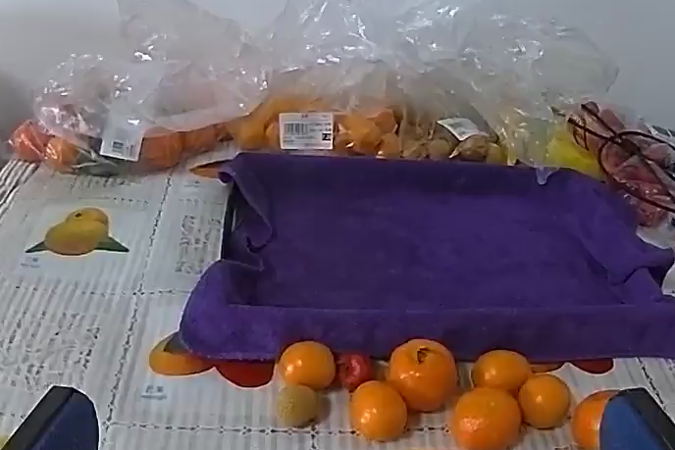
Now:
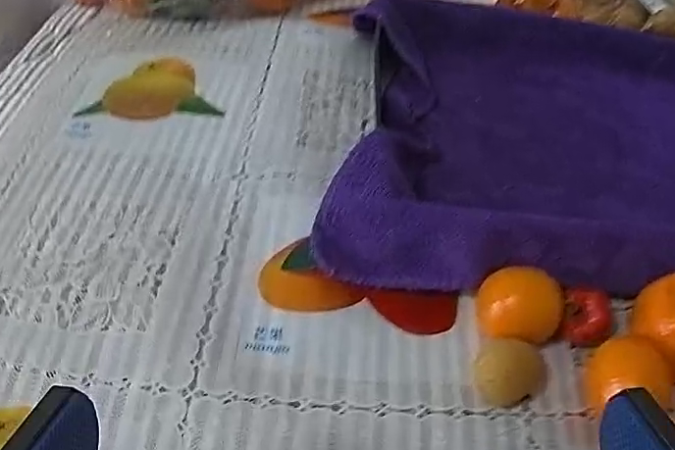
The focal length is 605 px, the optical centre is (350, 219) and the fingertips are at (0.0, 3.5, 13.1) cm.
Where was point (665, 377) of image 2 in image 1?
[402, 407]
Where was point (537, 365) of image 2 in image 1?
[319, 401]
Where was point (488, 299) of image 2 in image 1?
[286, 363]
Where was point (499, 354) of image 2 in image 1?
[290, 395]
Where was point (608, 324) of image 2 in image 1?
[370, 375]
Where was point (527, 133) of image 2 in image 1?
[339, 253]
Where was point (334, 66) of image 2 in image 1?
[205, 211]
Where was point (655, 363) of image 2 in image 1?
[394, 398]
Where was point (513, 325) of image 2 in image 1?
[301, 378]
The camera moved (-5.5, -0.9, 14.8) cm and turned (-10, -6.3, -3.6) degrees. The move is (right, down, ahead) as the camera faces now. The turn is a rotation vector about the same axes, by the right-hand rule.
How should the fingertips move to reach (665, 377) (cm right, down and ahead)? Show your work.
In image 1: (402, 407)
Lens distortion: too large to triangulate
Estimated depth ~ 19.3 cm
Right of the camera ~ 11.4 cm
Down from the camera ~ 5.8 cm
Offset = (right, down, depth) - fingertips = (11.4, 5.8, 19.3) - (0.0, 3.5, 13.1) = (11.4, 2.3, 6.2) cm
Between the fingers? no
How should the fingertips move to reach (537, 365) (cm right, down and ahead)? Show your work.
In image 1: (319, 401)
Lens distortion: too large to triangulate
Estimated depth ~ 20.9 cm
Right of the camera ~ 6.8 cm
Down from the camera ~ 5.3 cm
Offset = (right, down, depth) - fingertips = (6.8, 5.3, 20.9) - (0.0, 3.5, 13.1) = (6.8, 1.8, 7.8) cm
Between the fingers? no
